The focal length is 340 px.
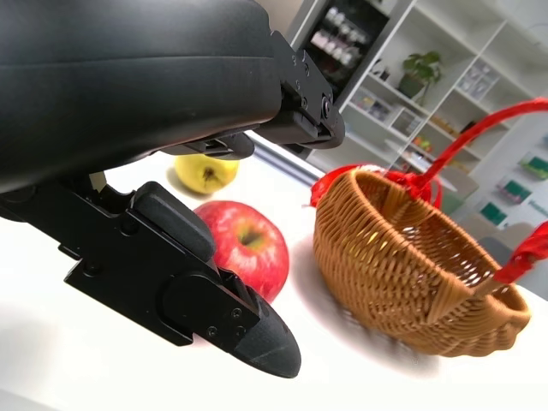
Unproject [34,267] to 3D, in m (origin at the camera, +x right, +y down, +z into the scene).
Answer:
(-0.119, 0.030, 0.164)

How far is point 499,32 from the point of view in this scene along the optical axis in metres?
3.234

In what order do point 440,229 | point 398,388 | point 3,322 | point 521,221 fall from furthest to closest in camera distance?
point 521,221, point 440,229, point 398,388, point 3,322

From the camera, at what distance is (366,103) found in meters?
3.540

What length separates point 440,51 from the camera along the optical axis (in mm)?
3487

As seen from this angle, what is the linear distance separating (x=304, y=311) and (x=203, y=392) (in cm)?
10.5

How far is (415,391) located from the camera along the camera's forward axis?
0.243 metres

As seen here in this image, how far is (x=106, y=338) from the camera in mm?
155

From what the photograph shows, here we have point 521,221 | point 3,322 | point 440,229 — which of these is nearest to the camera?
point 3,322

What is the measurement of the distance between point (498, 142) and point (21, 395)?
13.881 ft

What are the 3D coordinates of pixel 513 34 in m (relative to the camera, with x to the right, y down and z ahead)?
(2.209, -1.610, 3.162)

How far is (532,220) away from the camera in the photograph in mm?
2843

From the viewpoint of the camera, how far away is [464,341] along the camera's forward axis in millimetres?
227

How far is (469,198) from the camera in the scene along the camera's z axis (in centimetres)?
359.3

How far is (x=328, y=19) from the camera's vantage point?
10.251 ft

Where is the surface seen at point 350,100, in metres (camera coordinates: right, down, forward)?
(0.742, -1.083, 3.493)

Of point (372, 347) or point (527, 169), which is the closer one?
point (372, 347)

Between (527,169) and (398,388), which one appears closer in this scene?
(398,388)

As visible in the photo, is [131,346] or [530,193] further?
[530,193]

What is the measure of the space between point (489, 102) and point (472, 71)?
439 millimetres

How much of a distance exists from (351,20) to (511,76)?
5.777 ft

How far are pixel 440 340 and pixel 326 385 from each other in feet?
0.288

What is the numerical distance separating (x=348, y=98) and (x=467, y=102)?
1.301 meters
